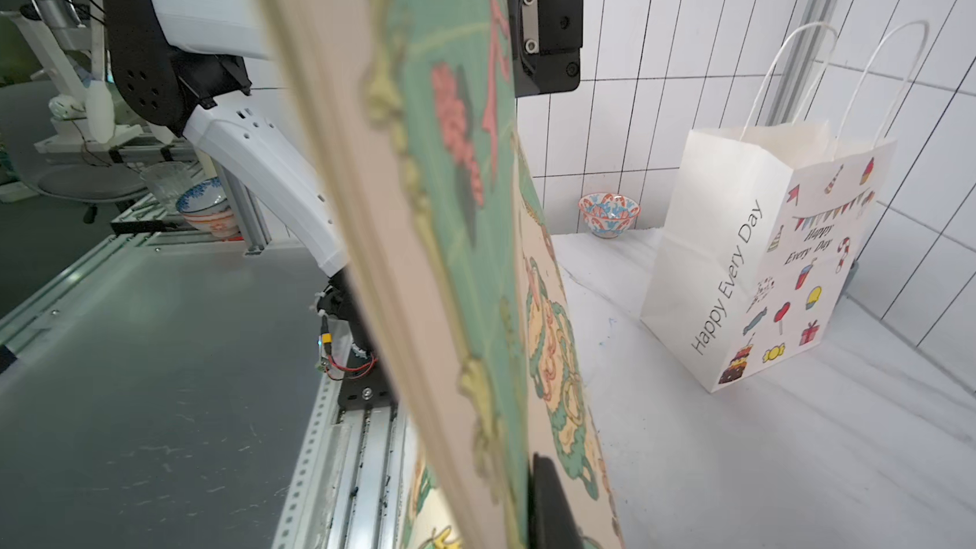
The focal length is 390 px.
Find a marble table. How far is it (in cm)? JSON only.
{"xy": [822, 485], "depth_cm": 39.0}
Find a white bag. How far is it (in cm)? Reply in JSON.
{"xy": [762, 251], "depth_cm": 38.7}
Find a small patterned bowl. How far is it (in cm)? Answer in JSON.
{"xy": [609, 212], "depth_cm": 76.9}
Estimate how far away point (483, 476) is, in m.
0.061
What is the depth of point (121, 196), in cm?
102.9
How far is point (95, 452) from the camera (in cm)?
40.3
